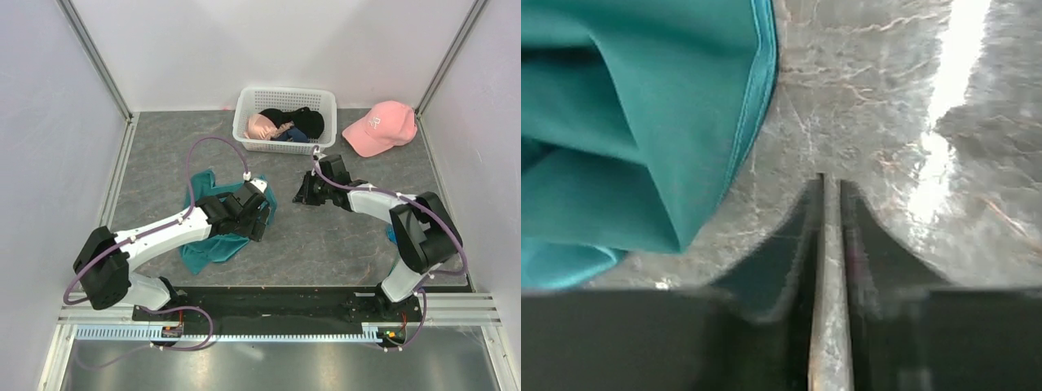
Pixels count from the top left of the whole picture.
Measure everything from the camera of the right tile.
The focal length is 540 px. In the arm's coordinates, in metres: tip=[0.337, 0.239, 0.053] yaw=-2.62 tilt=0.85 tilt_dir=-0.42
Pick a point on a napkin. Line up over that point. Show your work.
Napkin: pixel (582, 35)
Where the gripper would land: (902, 156)
Error right in the picture ≈ -0.138 m
Error up in the picture ≈ 0.039 m
Picture right, in the arm's axes = (cos(yaw), sin(yaw)) = (cos(-2.62), sin(-2.62)) = (-0.867, -0.498)
Picture up, in the arm's axes = (-sin(yaw), cos(yaw)) = (0.498, -0.867)
Move = error right · picture right + error up · picture up = -0.138 · (-0.867, -0.498) + 0.039 · (0.498, -0.867) = (0.139, 0.035) m
Target = tip + move = (0.337, 0.239) + (0.139, 0.035) = (0.476, 0.274) m
Length of the move = √(0.139² + 0.035²) = 0.143 m
Lined up before moving (within 0.02 m)? 0.143 ≥ 0.02, so no
